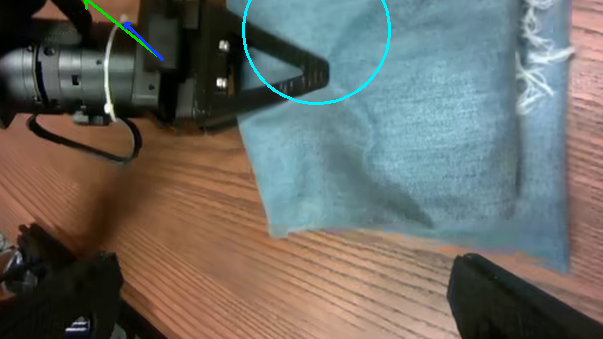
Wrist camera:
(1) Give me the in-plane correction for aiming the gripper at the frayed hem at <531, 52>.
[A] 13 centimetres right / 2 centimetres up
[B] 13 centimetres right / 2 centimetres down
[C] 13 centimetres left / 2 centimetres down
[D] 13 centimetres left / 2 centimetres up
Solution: [A] 13 centimetres right / 2 centimetres up
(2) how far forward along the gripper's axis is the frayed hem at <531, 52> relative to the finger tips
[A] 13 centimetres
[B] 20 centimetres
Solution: [A] 13 centimetres
